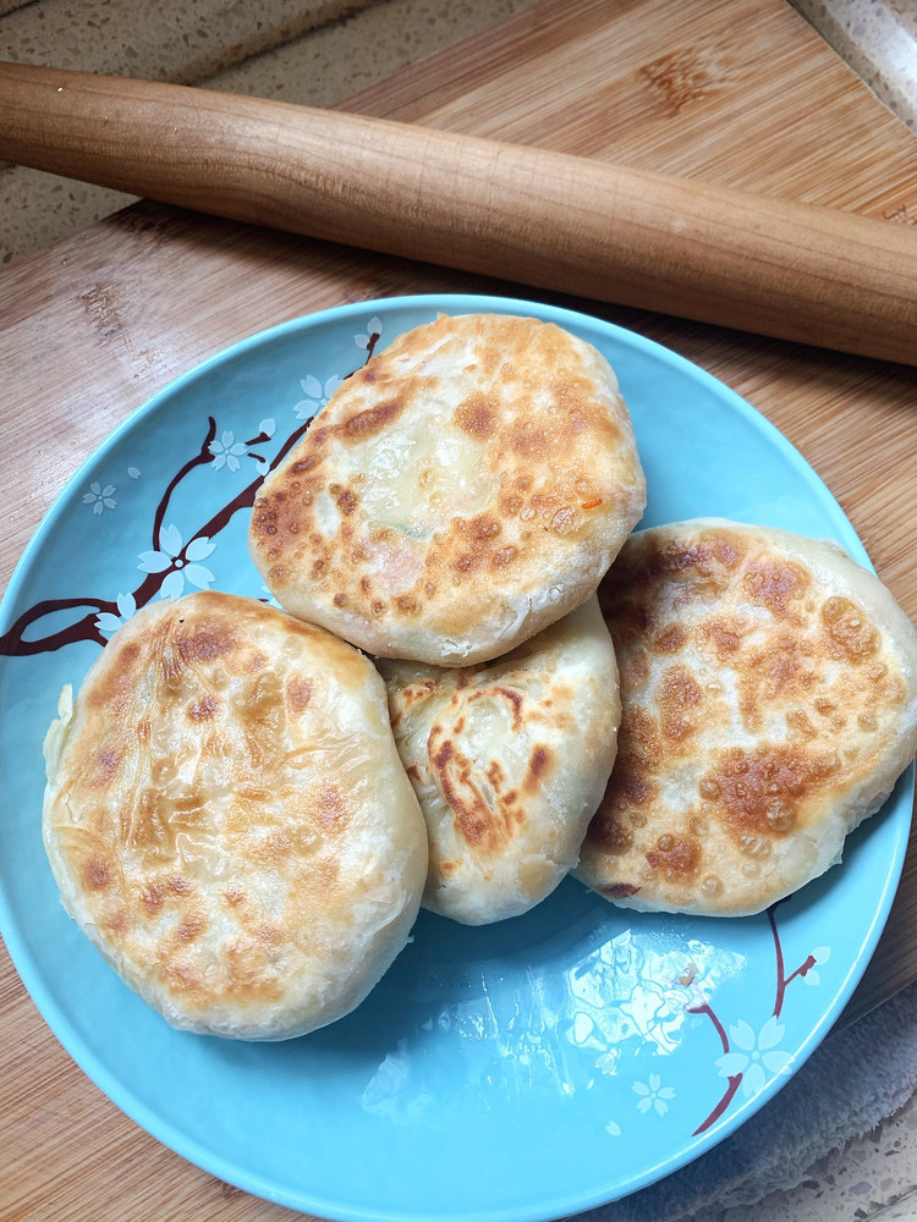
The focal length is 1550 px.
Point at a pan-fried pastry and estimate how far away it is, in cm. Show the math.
Pixel: (235, 819)
Opposite edges: (173, 603), (297, 1031)
Size in pixels = √((297 − 173)² + (1031 − 603)²) = 446 px
Real size ≈ 10.8 cm
Distance from the camera = focal length × real size / size in pixels = 1550 × 10.8 / 446 = 37.5 cm
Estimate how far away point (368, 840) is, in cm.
36.0
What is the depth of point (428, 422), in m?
0.392
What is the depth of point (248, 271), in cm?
47.0
